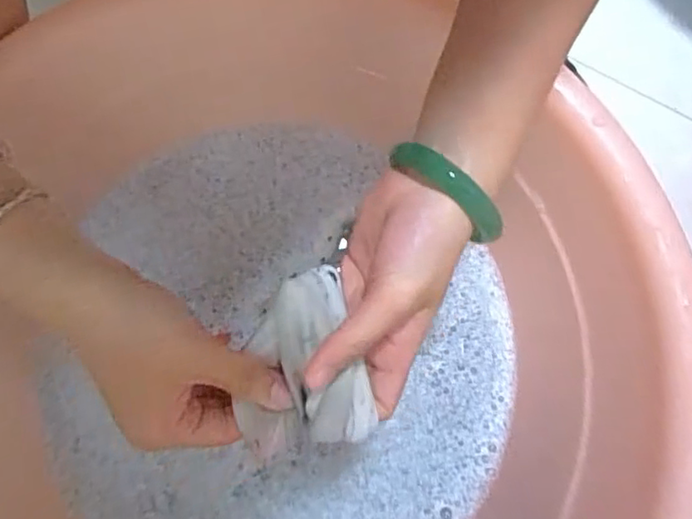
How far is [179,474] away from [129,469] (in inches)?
1.41

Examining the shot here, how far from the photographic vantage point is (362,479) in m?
0.440

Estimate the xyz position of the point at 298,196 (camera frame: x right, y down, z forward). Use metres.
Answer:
(-0.039, -0.053, 0.470)

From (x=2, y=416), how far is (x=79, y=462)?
64 millimetres

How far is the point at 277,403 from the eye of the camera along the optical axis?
31.6cm

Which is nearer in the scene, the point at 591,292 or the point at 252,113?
the point at 591,292

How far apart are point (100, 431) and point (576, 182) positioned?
1.193 feet

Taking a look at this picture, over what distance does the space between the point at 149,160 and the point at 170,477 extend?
234 millimetres

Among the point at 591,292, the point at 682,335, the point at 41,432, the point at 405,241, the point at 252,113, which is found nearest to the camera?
the point at 405,241

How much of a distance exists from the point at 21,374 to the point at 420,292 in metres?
0.300

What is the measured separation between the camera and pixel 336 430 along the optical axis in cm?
30.3

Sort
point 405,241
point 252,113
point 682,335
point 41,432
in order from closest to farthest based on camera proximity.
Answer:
point 405,241 → point 682,335 → point 41,432 → point 252,113

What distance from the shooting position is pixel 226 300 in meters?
0.451

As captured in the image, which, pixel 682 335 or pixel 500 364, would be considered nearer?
pixel 682 335

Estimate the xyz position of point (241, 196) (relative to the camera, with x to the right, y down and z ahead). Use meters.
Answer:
(-0.085, -0.052, 0.468)

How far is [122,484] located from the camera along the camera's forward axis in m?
0.431

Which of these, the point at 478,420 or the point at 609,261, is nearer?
the point at 609,261

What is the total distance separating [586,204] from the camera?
35.3 centimetres

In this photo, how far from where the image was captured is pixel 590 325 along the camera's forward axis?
37.2 centimetres

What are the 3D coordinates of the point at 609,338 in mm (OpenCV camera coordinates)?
(148, 42, 355)

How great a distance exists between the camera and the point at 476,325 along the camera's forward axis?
1.510ft

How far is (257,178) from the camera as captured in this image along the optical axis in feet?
1.545

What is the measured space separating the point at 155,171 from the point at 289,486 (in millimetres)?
256
